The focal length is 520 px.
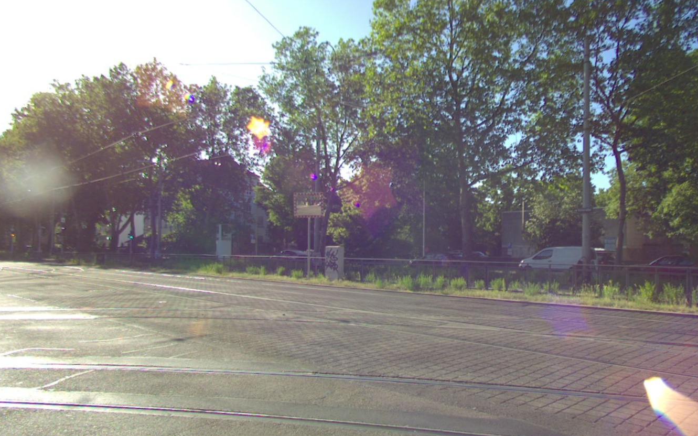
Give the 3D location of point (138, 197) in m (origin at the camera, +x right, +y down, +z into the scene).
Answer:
(-20.74, -1.96, 54.38)

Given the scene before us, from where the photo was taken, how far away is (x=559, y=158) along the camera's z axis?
96.9 feet

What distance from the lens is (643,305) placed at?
11.4 m

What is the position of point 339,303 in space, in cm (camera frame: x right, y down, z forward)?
(-24, 218, 1369)

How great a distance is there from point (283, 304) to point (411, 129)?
1844 cm

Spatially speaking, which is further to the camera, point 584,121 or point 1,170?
point 1,170

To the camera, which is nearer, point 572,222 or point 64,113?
point 572,222

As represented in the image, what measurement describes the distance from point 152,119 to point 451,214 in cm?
3073

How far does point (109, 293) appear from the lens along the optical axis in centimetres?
1795

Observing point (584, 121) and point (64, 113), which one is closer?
point (584, 121)

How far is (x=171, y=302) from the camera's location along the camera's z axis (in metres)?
14.6

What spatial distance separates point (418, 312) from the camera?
1161 centimetres

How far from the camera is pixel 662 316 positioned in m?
10.3

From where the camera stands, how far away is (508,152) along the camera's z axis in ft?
86.4

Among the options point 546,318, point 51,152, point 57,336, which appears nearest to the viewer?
point 57,336

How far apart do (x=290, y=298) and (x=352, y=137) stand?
75.4ft

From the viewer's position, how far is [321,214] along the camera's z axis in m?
21.3

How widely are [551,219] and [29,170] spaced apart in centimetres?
5535

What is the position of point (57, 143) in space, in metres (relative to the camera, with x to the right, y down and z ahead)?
(-34.77, -8.67, 66.83)

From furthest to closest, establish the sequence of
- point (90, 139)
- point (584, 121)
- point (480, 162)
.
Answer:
point (90, 139) > point (480, 162) > point (584, 121)

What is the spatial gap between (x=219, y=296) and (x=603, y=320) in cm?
1105

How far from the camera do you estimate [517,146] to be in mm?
28765

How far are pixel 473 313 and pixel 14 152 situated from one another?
219ft
